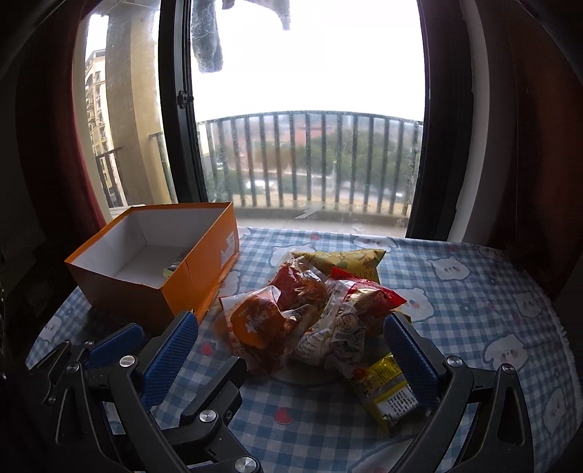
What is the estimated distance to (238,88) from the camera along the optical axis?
0.532 metres

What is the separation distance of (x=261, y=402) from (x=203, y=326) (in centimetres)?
15.1

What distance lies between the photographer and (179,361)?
84 millimetres

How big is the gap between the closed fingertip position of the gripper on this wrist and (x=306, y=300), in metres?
0.164

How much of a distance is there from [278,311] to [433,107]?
2.078ft

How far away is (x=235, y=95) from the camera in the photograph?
546 millimetres

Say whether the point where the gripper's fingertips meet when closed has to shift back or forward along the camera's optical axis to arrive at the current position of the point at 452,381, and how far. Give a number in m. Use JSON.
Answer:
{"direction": "back", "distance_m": 0.079}

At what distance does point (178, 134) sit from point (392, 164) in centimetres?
66.1

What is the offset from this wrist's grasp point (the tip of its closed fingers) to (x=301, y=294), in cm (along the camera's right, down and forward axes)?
(1.4, 2.3, 16.2)

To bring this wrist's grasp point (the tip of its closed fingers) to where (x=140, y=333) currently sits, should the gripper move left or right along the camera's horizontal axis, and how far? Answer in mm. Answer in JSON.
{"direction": "left", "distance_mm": 113}

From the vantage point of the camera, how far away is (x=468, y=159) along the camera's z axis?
1.402ft

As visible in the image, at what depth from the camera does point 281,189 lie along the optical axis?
714mm

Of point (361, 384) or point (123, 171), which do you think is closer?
point (361, 384)

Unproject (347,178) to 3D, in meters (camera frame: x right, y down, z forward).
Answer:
(0.176, -0.219, 0.650)

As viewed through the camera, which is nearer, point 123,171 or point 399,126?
point 399,126

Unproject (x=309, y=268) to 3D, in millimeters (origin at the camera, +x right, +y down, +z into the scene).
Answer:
(28, 27, 324)

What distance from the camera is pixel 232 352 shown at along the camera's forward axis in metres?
0.277

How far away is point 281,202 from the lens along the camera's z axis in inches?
29.26

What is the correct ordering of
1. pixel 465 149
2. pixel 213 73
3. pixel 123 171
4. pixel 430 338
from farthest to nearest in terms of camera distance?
pixel 123 171 > pixel 213 73 > pixel 465 149 > pixel 430 338

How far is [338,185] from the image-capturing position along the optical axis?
2.200ft

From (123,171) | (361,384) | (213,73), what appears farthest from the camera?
(123,171)

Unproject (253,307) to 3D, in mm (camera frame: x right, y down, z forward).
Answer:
(-47, 74, 280)

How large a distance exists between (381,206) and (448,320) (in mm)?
464

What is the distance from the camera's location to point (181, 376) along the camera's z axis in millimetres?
239

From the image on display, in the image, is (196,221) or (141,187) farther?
(141,187)

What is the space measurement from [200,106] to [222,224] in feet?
1.651

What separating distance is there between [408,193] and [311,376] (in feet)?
2.018
